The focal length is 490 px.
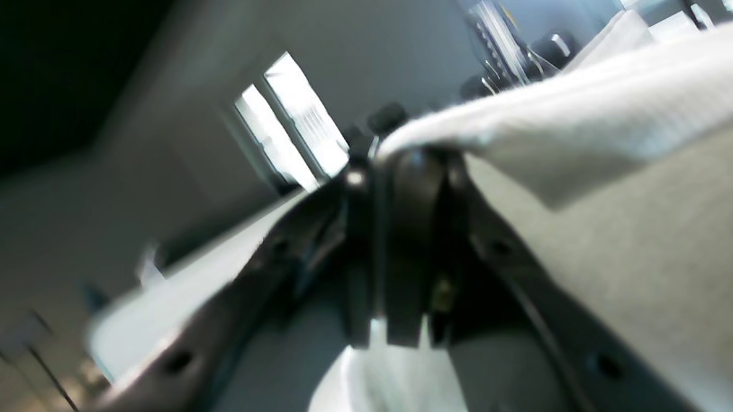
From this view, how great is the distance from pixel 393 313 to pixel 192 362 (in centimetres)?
4.6

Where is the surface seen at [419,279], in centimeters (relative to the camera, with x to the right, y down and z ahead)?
(1.1, 1.4, 9.6)

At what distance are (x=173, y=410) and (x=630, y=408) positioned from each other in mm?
52

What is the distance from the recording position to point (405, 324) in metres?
0.10

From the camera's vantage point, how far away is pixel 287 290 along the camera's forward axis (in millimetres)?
78

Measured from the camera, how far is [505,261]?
80 mm

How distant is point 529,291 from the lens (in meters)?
0.07

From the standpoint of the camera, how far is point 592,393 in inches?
2.20

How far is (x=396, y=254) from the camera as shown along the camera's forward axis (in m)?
0.10

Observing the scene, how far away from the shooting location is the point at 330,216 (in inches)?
3.75

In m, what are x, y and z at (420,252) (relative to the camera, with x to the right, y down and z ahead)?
(0.011, 0.009, 0.094)

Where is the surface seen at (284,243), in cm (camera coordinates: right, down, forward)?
(-1.4, 0.7, 8.9)

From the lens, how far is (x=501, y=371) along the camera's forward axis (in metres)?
0.08

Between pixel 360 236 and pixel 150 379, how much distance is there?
46 millimetres

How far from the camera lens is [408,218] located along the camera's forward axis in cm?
9.4

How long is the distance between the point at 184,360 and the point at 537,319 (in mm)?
48
